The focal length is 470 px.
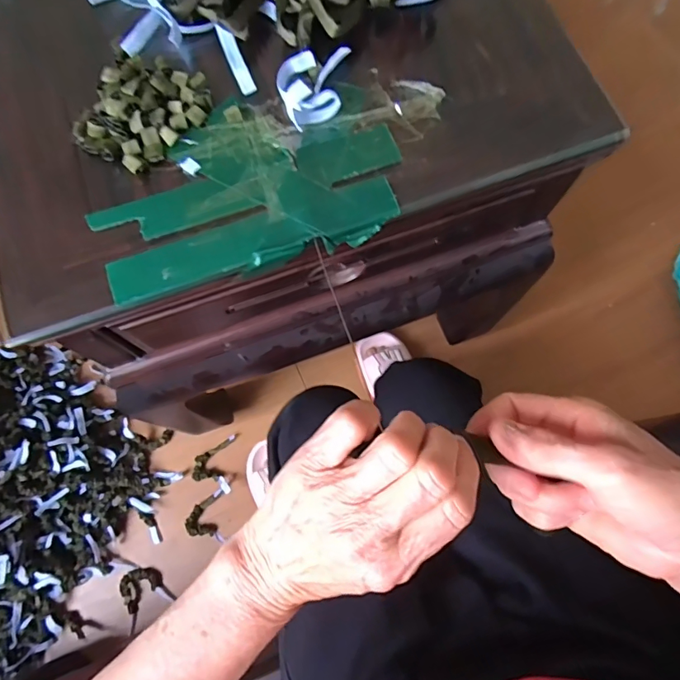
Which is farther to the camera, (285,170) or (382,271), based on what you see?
(382,271)

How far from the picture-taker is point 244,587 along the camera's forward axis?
241mm

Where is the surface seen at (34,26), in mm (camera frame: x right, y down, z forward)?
(-293, -300, 453)

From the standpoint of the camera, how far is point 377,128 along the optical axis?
0.424 m

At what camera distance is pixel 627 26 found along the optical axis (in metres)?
1.129

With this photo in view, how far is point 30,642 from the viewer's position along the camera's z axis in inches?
31.90

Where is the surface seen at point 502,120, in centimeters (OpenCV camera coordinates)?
(14.8, -20.0, 42.9)

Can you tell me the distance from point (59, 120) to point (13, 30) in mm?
110

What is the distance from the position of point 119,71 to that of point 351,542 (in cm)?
44.4

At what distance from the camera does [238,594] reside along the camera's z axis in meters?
0.240

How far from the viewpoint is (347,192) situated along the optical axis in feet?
1.344

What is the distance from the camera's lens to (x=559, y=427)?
0.256 metres

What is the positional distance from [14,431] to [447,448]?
2.947 ft

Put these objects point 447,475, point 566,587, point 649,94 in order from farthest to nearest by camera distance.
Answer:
point 649,94
point 566,587
point 447,475

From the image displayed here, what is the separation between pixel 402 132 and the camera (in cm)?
42.3

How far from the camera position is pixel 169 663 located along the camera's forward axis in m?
0.229

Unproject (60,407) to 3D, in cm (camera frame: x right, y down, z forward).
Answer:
(-52.8, 12.7, 89.3)

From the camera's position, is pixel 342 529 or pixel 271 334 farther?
pixel 271 334

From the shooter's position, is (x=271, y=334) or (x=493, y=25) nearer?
(x=493, y=25)

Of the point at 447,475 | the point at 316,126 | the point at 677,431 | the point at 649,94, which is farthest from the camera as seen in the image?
the point at 649,94

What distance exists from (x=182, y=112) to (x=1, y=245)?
19.1 cm

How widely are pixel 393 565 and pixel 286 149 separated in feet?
1.140

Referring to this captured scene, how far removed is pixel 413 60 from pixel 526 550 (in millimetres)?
452
